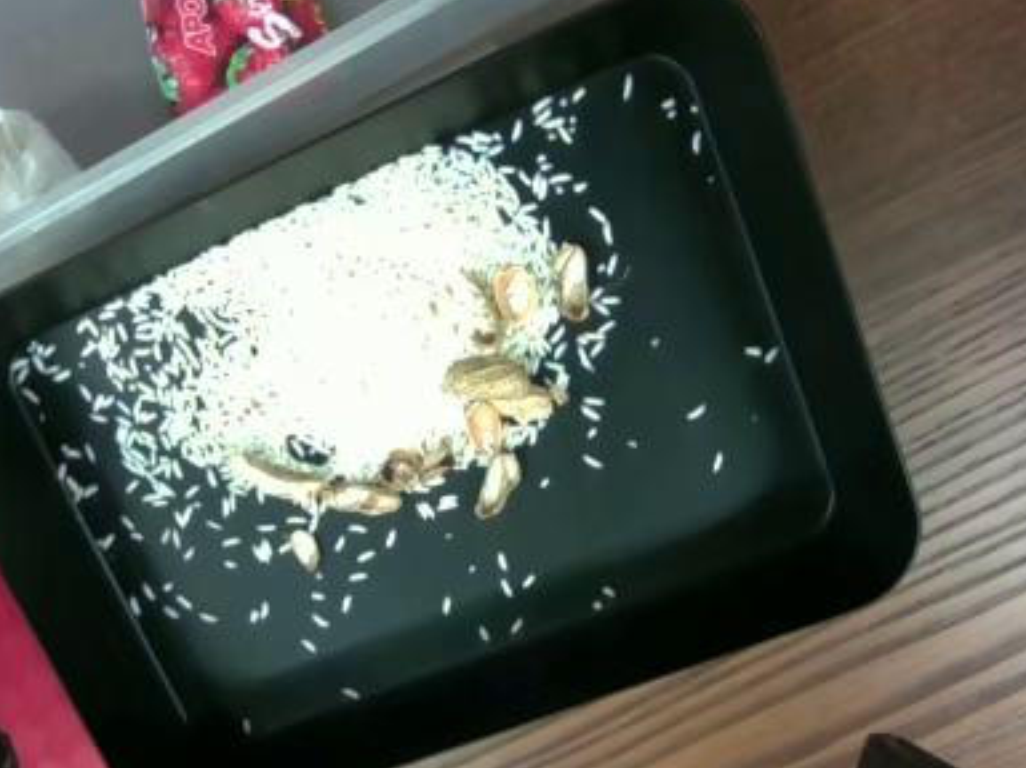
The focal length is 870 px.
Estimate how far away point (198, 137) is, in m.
0.18
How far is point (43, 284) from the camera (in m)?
0.27
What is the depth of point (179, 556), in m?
0.31
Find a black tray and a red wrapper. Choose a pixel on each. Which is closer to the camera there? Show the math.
Black tray: pixel (736, 553), depth ≈ 29.5 cm
Red wrapper: pixel (225, 22), depth ≈ 25.8 cm
Compare the depths: 25.8 < 29.5
Answer: red wrapper
